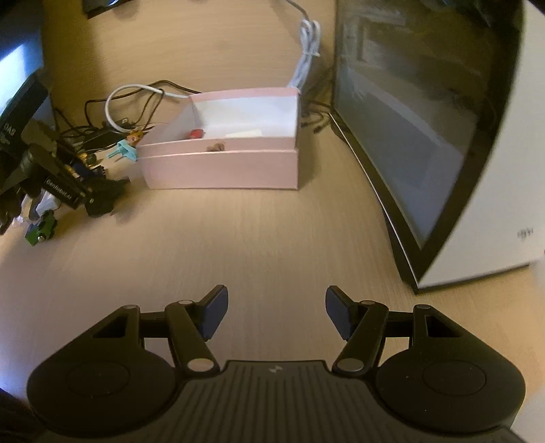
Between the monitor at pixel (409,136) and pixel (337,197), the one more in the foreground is the monitor at pixel (409,136).
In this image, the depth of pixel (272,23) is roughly 34cm.
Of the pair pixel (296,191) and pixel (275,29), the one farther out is pixel (275,29).
